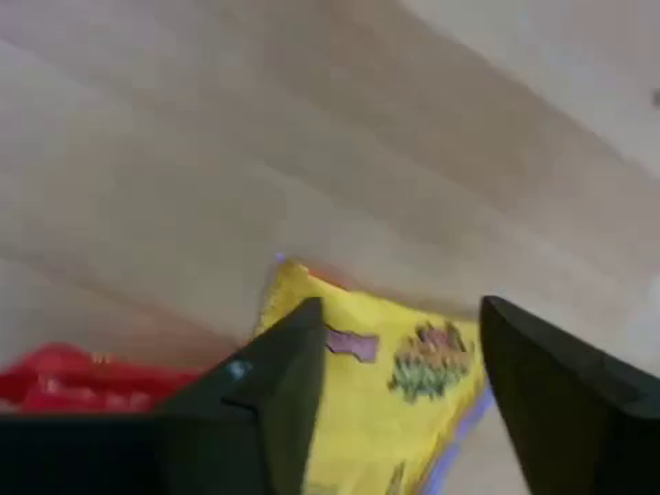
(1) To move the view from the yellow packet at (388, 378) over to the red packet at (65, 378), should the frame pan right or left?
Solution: left
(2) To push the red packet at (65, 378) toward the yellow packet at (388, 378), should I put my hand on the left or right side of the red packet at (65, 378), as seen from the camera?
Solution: left
